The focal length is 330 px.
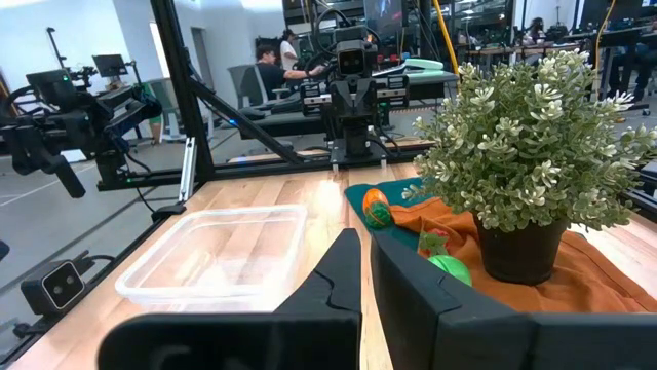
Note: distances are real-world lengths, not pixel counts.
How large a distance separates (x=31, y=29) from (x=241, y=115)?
4.341 m

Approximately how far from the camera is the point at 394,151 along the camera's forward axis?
2.543 feet

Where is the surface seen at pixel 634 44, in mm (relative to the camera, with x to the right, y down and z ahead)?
(3205, -1487, 3417)

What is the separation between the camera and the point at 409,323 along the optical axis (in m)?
0.069

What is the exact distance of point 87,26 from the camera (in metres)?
3.645

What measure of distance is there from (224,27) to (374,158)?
4.617m

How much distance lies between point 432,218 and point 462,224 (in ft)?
0.155

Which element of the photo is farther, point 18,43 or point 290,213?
point 18,43

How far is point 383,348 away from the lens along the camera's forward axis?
11.41 inches

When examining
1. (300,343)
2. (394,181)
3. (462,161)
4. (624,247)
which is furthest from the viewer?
(394,181)

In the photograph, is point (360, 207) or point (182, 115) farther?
point (182, 115)

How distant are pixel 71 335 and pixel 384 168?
1.925ft

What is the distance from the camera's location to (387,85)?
57.0cm

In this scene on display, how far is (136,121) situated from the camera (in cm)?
77.6

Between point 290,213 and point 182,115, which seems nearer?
point 290,213

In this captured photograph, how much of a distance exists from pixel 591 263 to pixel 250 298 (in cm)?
35.1

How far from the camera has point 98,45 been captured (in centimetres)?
371.8

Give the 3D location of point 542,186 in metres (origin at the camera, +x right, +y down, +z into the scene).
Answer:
(0.157, -0.001, 0.238)

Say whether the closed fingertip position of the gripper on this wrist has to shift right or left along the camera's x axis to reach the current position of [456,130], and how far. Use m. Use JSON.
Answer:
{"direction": "right", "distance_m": 0.098}

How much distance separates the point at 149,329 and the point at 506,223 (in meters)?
0.278

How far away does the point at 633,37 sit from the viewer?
3.412m

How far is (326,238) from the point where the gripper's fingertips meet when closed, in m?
0.374

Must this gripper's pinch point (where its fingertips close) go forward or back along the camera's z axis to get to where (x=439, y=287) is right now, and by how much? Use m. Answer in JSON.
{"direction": "back", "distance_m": 0.041}

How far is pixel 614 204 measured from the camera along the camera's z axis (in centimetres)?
23.7

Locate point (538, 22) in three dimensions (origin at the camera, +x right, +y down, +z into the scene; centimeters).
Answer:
(252.9, -197.1, 390.3)

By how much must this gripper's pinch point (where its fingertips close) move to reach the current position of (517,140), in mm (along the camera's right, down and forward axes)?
(136, -55, 141)

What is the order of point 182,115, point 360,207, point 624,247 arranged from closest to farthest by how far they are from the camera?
point 624,247, point 360,207, point 182,115
